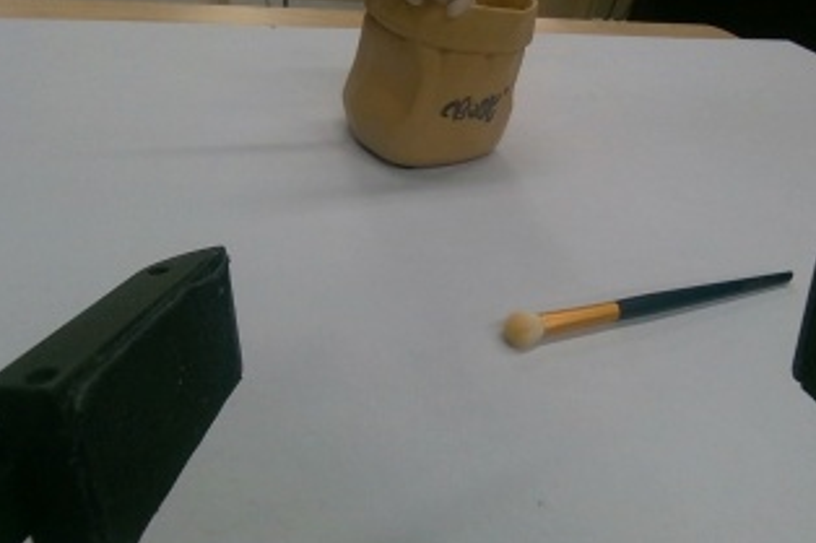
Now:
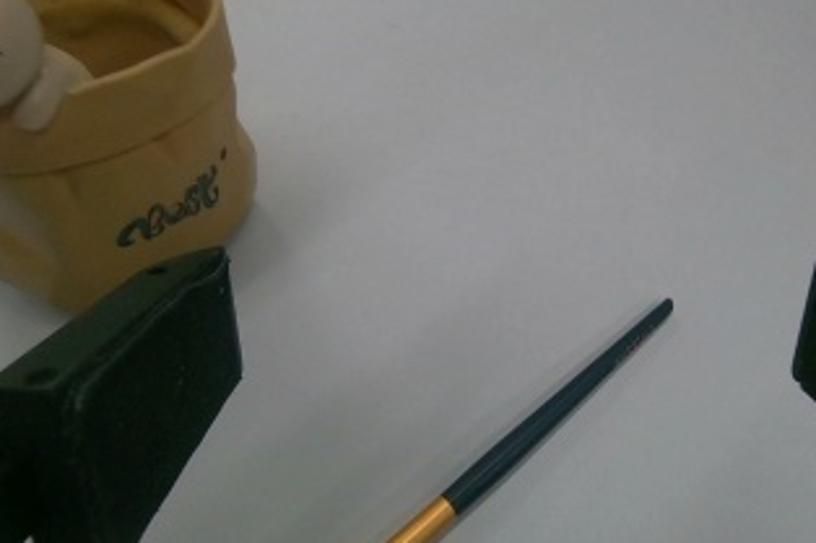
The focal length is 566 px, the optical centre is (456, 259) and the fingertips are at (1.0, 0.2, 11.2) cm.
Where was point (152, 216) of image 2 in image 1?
[463, 104]
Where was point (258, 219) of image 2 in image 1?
[496, 158]
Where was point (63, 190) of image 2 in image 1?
[437, 63]
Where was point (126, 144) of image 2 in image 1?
[477, 48]
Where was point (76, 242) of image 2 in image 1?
[423, 101]
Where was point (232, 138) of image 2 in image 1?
[511, 86]
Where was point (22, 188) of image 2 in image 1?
[422, 53]
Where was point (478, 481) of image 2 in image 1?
[638, 304]
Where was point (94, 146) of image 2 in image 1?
[464, 42]
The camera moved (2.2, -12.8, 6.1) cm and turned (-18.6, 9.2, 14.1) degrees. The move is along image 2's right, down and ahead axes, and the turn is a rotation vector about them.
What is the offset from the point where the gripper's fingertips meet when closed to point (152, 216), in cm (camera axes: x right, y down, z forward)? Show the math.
Same point in image 1: (463, 104)
Lens distortion: small
With the camera's turn undone = (463, 104) rotated by (18.6, -9.2, -14.1) degrees = (295, -109)
Parallax in y = -109 - 216 = -325 px
Pixels from centre = -109 - 259 = -368 px
Depth = (focal length * move down - pixels from centre * move ahead) / parallax = (566 * (-12.8) - (-368) * 6.1) / (-325) = (-7244.8 - (-2244.8)) / (-325) = -5000 / (-325) = 15.4 cm
Right of the camera = (x - centre x) * depth / focal length = (152 - 456) * 15.4 / 566 = -8.3 cm
Down from the camera = (y - centre y) * depth / focal length = (216 - 259) * 15.4 / 566 = -1.2 cm
From the fingertips = (right, down, depth) - fingertips = (-8.3, -1.2, 15.4) - (1.0, 0.2, 11.2) = (-9.3, -1.4, 4.2) cm
Would closing now pinch that exact spot? no
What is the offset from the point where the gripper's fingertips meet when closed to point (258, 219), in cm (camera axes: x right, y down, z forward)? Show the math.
Same point in image 1: (496, 158)
Lens distortion: small
With the camera's turn undone = (496, 158) rotated by (18.6, -9.2, -14.1) degrees = (350, -47)
Parallax in y = -47 - 219 = -266 px
Pixels from centre = -47 - 259 = -306 px
Depth = (focal length * move down - pixels from centre * move ahead) / parallax = (566 * (-12.8) - (-306) * 6.1) / (-266) = (-7244.8 - (-1866.6)) / (-266) = -5378.2 / (-266) = 20.2 cm
Right of the camera = (x - centre x) * depth / focal length = (258 - 456) * 20.2 / 566 = -7.1 cm
Down from the camera = (y - centre y) * depth / focal length = (219 - 259) * 20.2 / 566 = -1.4 cm
From the fingertips = (right, down, depth) - fingertips = (-7.1, -1.4, 20.2) - (1.0, 0.2, 11.2) = (-8.1, -1.6, 9.0) cm
Would closing now pinch that exact spot? no
